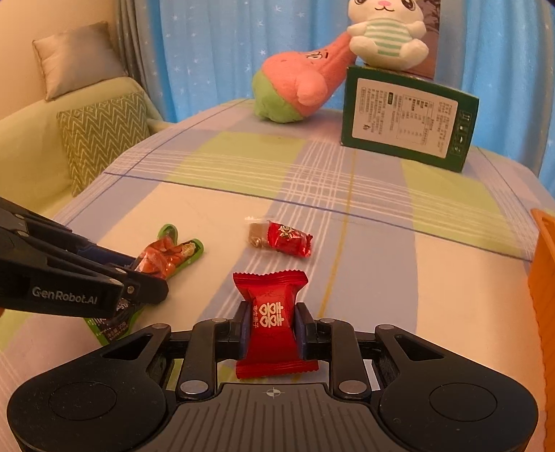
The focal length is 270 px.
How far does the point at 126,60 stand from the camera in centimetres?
106.1

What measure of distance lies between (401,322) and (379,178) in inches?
7.90

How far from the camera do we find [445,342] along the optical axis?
0.15m

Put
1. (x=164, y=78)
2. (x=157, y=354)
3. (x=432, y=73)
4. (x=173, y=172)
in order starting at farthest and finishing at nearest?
(x=164, y=78) → (x=432, y=73) → (x=173, y=172) → (x=157, y=354)

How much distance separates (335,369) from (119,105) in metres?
1.22

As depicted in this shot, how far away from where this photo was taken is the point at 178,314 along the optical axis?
0.572 ft

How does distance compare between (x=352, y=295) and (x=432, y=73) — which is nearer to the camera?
(x=352, y=295)

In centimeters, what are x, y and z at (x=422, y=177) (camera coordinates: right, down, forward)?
(19.8, -6.8, 33.0)

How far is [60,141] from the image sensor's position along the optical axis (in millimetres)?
819

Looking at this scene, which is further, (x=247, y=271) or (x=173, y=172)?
(x=173, y=172)

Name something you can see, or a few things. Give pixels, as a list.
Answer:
- light green sofa [24, 157]

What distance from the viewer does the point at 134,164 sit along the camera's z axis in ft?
1.18

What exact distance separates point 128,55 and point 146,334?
1505 mm

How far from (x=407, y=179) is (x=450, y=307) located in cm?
19.4

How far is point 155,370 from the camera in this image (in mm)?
64

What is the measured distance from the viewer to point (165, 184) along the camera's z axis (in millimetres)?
311

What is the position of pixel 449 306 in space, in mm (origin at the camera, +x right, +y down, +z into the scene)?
(136, 61, 176)

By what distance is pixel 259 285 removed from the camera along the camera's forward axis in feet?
0.47
